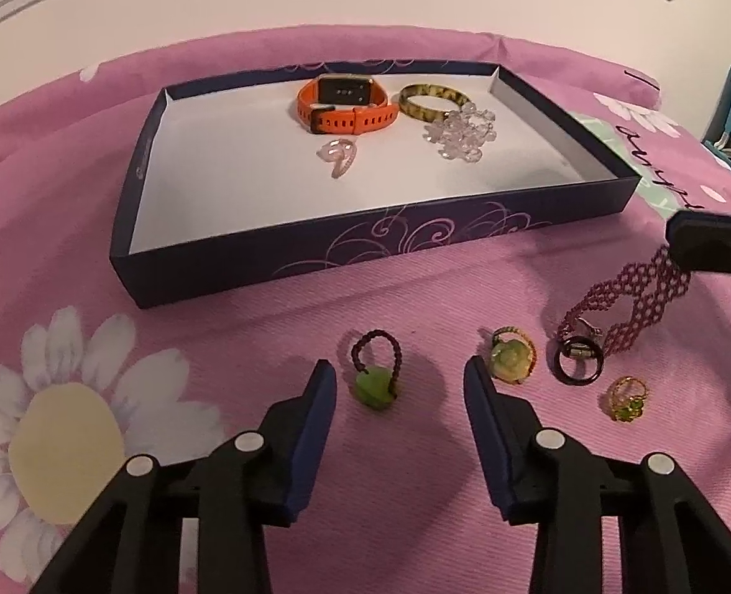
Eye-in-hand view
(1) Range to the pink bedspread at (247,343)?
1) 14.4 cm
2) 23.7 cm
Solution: 1
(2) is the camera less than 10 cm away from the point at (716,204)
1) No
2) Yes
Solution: 1
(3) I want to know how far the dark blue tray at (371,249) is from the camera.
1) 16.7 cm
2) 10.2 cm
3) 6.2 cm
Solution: 1
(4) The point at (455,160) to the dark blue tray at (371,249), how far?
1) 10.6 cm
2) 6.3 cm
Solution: 1
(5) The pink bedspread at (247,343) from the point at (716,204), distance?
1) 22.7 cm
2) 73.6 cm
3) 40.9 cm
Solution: 3
